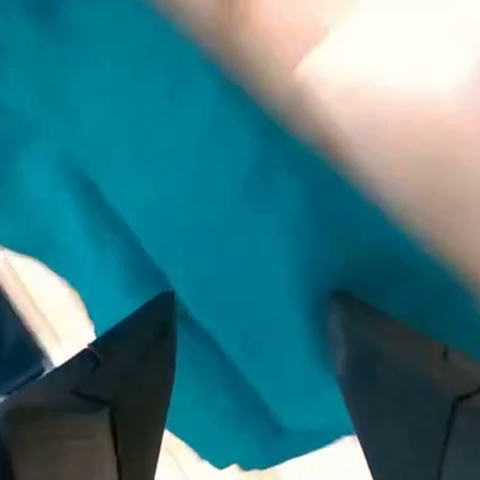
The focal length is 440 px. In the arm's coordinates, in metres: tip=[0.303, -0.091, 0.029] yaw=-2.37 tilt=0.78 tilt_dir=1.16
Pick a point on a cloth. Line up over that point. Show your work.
Cloth: at (231, 240)
Where the gripper would land: (333, 246)
Offset right in the image ≈ -0.038 m
Offset up in the image ≈ -0.015 m
Image right, in the arm's axes = (cos(yaw), sin(yaw)) = (cos(-2.37), sin(-2.37)) = (-0.717, -0.697)
Image up, in the arm's axes = (-sin(yaw), cos(yaw)) = (0.697, -0.717)
Move = offset right × image right + offset up × image up = -0.038 × (-0.717, -0.697) + (-0.015) × (0.697, -0.717) = (0.017, 0.037) m
Goal = tip + move = (0.303, -0.091) + (0.017, 0.037) = (0.320, -0.054) m
Length of the move = √(0.017² + 0.037²) = 0.041 m
Already lined up (within 0.02 m)? 0.041 ≥ 0.02, so no
